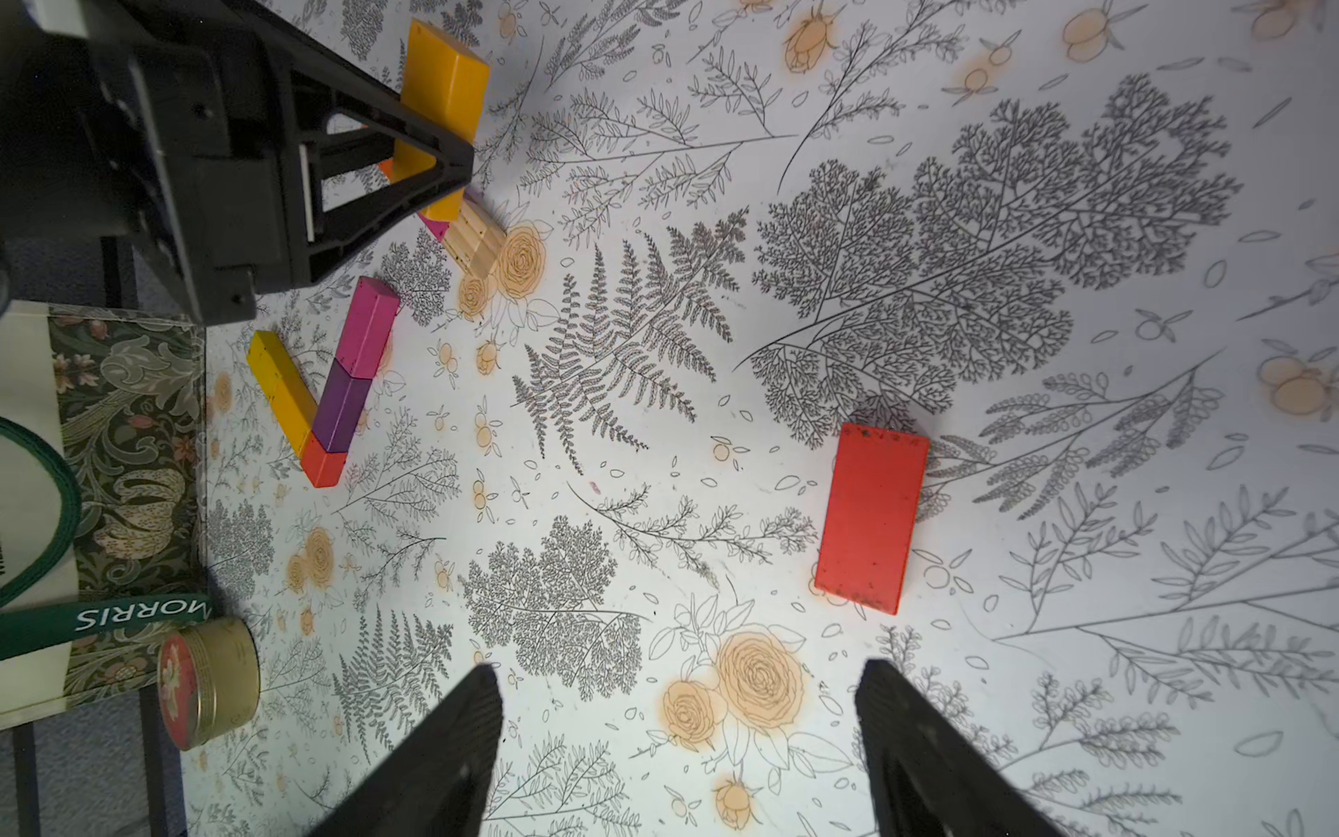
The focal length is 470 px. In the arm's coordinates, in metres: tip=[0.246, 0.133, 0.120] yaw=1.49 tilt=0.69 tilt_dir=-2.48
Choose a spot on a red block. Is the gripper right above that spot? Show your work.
Red block: at (874, 517)
Where the gripper would land: (810, 560)
Gap right in the image ≈ 0.025 m
Gap up in the image ≈ 0.021 m
Image right, in the arm's axes = (cos(yaw), sin(yaw)) = (cos(1.49), sin(1.49)) = (0.081, 0.997)
Image up, in the arm's axes = (-sin(yaw), cos(yaw)) = (-0.997, 0.081)
Move = gap right × image right + gap up × image up = 0.025 × (0.081, 0.997) + 0.021 × (-0.997, 0.081) = (-0.019, 0.027) m
Target = tip + move = (0.246, 0.133) + (-0.019, 0.027) = (0.227, 0.160) m
Distance to move = √((-0.019)² + 0.027²) = 0.033 m
Lined up (within 0.02 m)? 0.033 ≥ 0.02, so no
